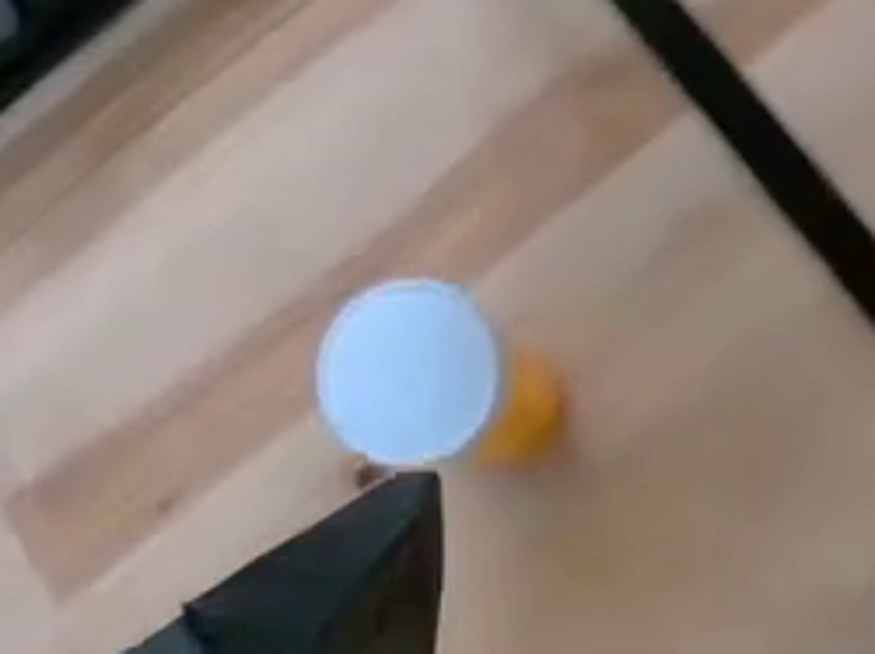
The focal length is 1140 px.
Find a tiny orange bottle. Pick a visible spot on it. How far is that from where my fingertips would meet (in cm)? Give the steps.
Where the fingertips would meet: at (704, 532), depth ≈ 11.0 cm
Tiny orange bottle: at (421, 382), depth ≈ 15.6 cm
Ahead = object depth − fingertip depth = 15.6 − 11.0 = 4.6 cm
Right of the fingertips ≈ -3.4 cm
Down from the fingertips ≈ -1.2 cm
Distance = √(ahead² + right² + down²) = √(4.6² + (-3.4)² + (-1.2)²) = 5.8 cm
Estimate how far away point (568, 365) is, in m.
0.22
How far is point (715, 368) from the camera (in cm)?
21.8
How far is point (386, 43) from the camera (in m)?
0.23
